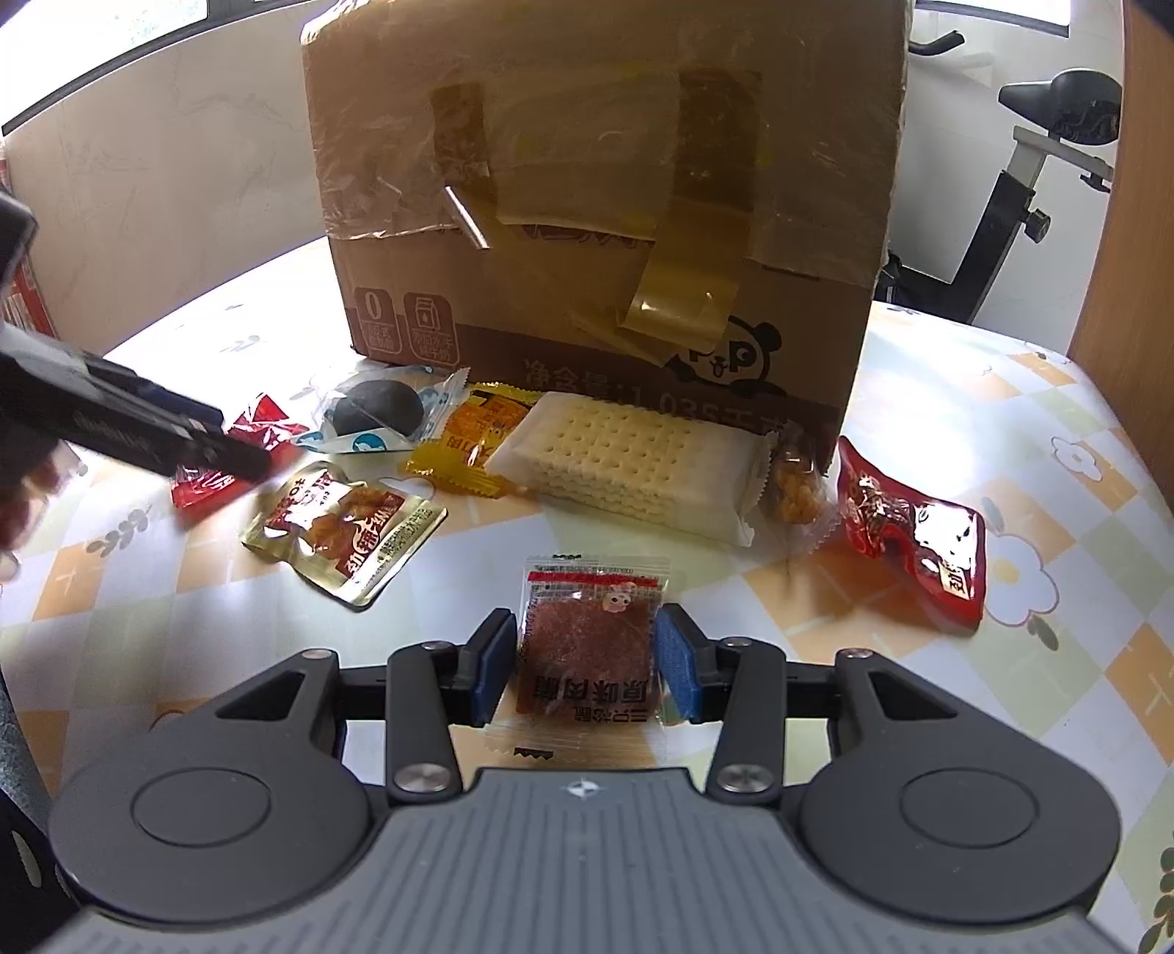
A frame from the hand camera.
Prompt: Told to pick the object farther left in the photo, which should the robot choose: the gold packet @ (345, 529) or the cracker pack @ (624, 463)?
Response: The gold packet

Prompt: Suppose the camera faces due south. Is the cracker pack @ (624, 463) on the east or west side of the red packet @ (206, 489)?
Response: West

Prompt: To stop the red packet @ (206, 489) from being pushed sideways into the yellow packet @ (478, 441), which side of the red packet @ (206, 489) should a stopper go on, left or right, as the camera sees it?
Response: Right

